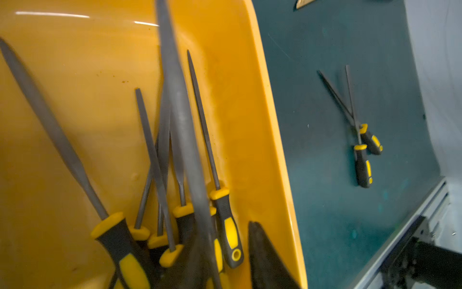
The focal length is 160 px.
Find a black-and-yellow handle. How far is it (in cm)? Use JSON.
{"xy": [361, 161], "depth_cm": 23.9}
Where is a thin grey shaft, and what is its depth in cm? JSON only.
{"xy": [143, 114], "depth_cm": 11.8}
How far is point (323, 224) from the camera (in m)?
0.20
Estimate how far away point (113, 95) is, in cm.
11.2
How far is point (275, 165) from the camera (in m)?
0.09
